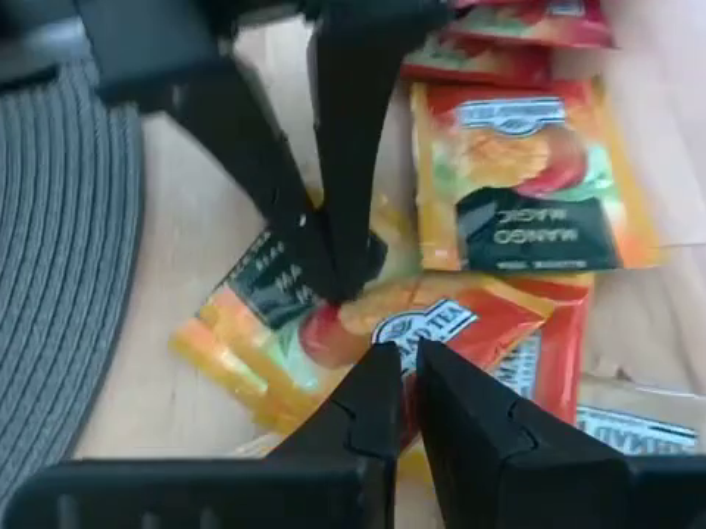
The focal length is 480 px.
**How far is the orange mango sachet seen at (322, 331) from where the picture was taken?
[1] 38.5 centimetres [2] 22.5 centimetres [3] 13.2 centimetres [4] 7.7 centimetres**
3

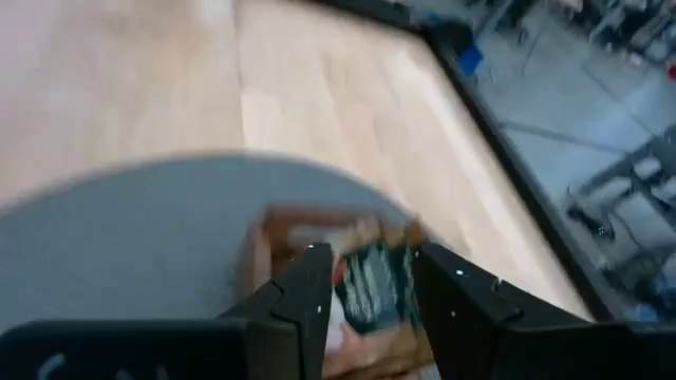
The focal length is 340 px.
**How far is point (182, 100) from where the picture was taken?
[1] 55.1 centimetres [2] 13.5 centimetres [3] 6.7 centimetres [4] 27.3 centimetres**
4

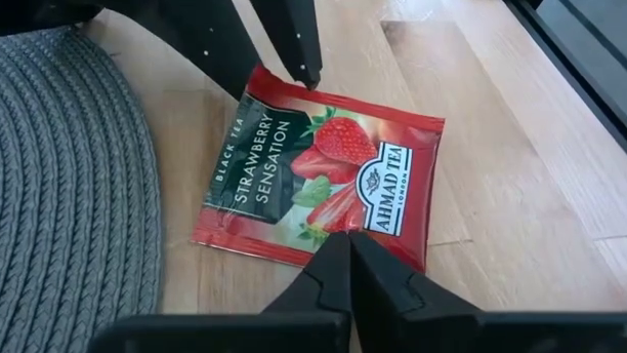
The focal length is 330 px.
**How far is point (383, 262) from where the picture was taken?
[1] 4.3 centimetres [2] 8.0 centimetres [3] 1.3 centimetres [4] 2.3 centimetres**
2

